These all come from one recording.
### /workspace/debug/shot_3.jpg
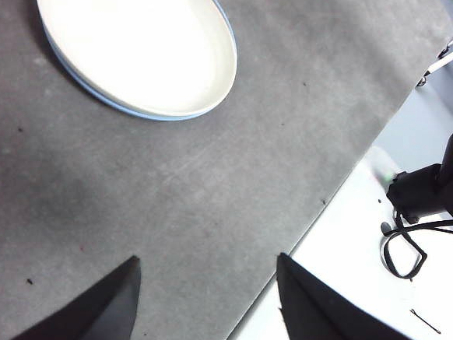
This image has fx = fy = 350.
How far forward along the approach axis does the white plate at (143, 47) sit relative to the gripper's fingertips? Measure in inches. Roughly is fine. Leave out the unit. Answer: 11
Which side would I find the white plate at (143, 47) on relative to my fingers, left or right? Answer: left
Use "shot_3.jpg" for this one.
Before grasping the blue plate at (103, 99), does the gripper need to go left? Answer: Yes.
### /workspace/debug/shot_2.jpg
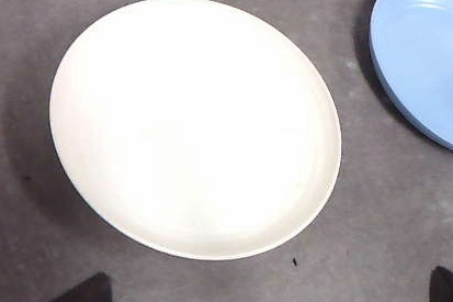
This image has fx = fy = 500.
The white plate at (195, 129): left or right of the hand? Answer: left
